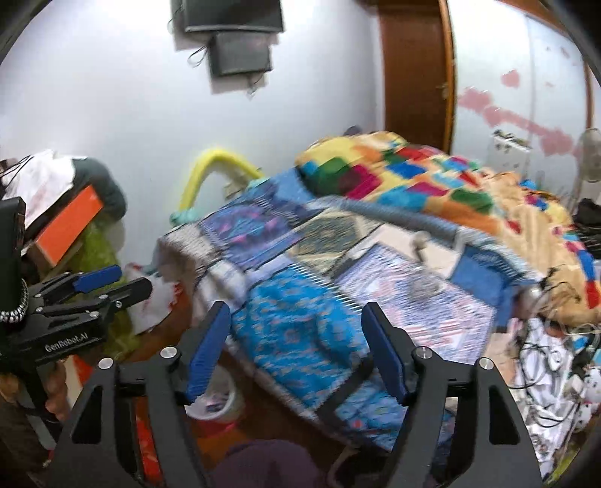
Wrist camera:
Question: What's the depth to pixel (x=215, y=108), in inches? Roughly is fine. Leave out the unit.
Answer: 42

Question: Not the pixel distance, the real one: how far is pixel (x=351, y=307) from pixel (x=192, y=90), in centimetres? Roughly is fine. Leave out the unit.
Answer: 124

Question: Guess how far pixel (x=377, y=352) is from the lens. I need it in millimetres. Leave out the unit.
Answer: 93

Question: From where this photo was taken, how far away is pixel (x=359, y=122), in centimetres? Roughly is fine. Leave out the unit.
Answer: 222

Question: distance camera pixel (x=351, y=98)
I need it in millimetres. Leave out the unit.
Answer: 1936

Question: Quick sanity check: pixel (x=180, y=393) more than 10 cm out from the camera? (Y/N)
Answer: N

